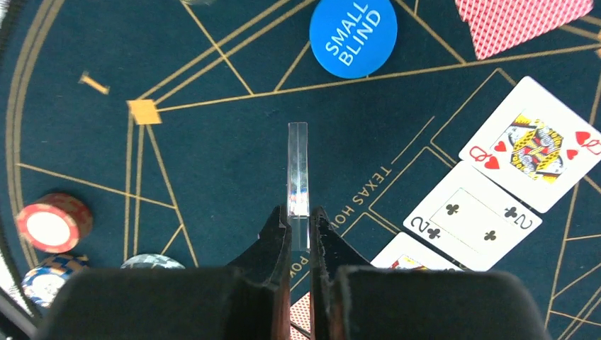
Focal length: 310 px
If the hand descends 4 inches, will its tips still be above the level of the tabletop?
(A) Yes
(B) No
(B)

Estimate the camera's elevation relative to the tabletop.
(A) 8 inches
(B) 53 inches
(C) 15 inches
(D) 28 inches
(A)

